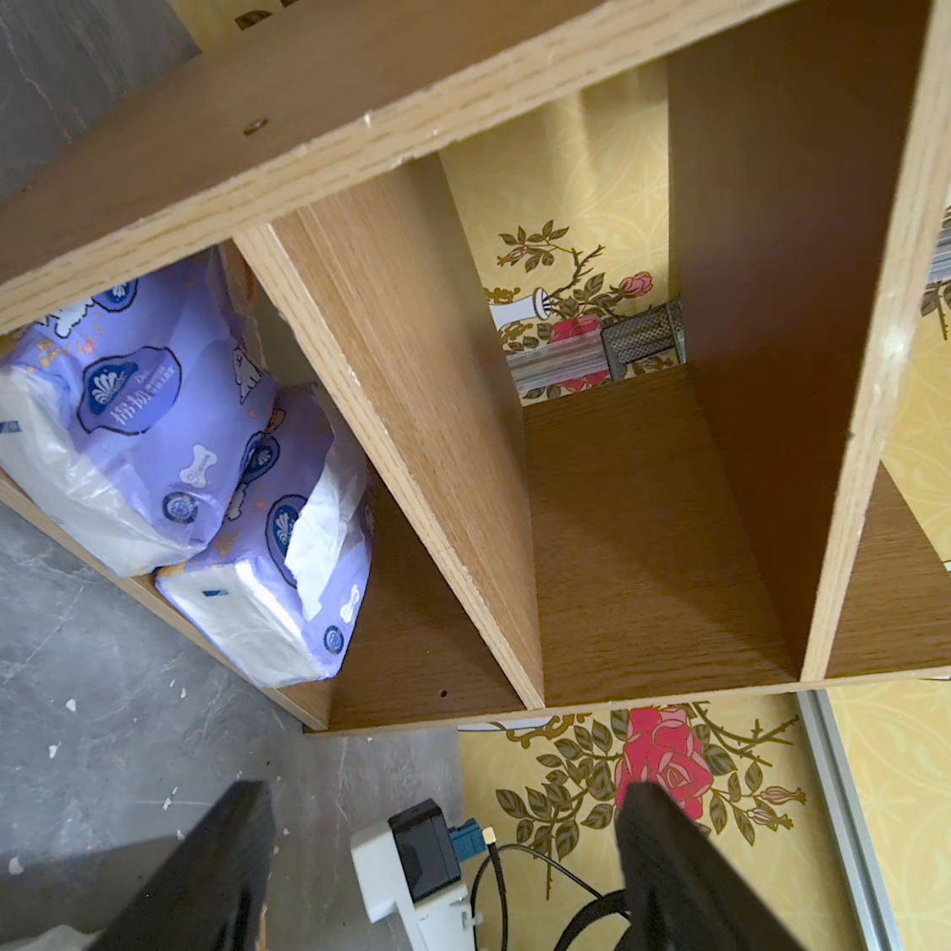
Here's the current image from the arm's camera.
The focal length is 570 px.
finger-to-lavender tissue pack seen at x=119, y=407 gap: 19cm.
